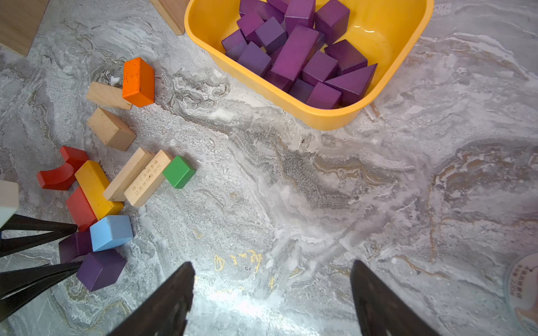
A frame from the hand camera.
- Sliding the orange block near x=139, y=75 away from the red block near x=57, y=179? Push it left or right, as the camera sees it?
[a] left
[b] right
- b
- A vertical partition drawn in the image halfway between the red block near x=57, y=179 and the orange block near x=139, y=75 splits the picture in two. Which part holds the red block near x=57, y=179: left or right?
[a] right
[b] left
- b
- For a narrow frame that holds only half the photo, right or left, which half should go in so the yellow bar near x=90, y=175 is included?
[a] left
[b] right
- a
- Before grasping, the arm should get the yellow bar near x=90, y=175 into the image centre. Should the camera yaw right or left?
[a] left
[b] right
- a
